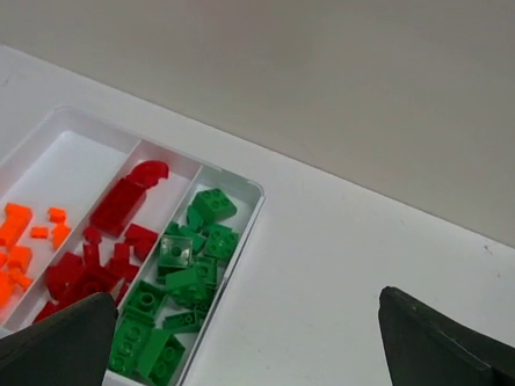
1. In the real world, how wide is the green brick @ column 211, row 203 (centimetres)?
About 3.6 cm across.
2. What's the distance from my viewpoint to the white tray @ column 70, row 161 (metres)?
Depth: 0.540 m.
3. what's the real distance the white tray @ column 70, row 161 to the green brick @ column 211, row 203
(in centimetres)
My estimate is 18.1 cm.
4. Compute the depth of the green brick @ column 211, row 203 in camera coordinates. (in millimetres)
It's 510 mm away.
